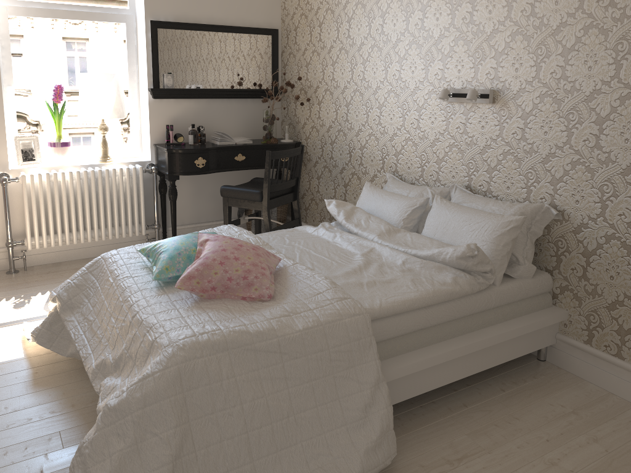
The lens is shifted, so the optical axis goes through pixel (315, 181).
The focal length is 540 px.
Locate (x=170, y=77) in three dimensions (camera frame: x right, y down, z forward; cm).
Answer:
(-109, -78, 410)

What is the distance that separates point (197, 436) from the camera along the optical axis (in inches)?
60.9

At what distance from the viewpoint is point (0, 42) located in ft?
12.3

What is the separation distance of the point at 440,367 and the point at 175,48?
10.1 feet

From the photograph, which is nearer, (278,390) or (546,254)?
(278,390)

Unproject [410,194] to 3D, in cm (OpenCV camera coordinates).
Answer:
(54, 7, 307)

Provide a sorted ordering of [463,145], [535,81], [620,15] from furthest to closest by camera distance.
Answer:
[463,145]
[535,81]
[620,15]

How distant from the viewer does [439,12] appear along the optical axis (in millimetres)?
3003

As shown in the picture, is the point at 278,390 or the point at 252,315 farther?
the point at 252,315

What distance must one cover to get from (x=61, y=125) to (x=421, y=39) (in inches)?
101

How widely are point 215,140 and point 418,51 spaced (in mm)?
1770

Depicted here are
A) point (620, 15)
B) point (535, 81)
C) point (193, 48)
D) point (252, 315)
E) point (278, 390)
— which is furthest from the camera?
point (193, 48)

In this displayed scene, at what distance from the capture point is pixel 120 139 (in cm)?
427

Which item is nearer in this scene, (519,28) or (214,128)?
(519,28)

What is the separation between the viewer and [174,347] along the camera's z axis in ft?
5.37

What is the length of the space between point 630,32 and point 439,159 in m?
1.19

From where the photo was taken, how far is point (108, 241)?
408cm

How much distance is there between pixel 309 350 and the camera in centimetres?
177

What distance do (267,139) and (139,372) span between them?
9.30 feet

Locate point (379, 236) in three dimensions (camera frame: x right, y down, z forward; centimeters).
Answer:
(32, 27, 272)

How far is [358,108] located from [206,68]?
4.38 feet

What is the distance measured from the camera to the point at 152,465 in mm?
1441

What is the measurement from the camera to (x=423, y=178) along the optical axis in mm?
3228
